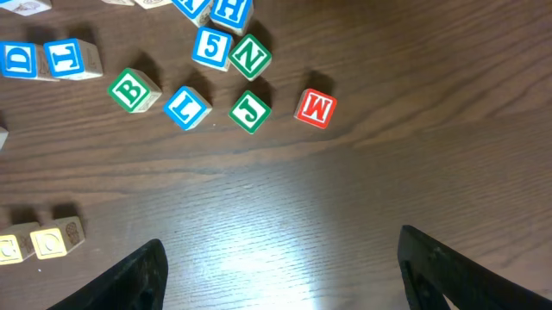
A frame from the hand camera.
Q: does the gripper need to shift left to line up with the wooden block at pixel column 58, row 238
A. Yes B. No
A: A. Yes
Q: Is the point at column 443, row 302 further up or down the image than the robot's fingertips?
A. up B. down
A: B. down
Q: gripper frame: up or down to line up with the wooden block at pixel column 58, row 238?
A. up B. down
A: B. down
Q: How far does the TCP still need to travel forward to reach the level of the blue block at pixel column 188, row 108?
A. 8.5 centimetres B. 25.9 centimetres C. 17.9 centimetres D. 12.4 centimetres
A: C. 17.9 centimetres
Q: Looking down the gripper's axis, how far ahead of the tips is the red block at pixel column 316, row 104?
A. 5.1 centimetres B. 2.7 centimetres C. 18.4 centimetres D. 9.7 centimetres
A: C. 18.4 centimetres
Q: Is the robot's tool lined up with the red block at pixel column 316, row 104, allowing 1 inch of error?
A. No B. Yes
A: A. No
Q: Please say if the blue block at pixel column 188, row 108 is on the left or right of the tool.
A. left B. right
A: A. left
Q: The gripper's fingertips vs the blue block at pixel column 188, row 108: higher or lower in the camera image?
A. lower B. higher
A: A. lower
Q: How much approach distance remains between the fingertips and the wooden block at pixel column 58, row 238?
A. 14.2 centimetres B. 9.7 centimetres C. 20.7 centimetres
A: A. 14.2 centimetres
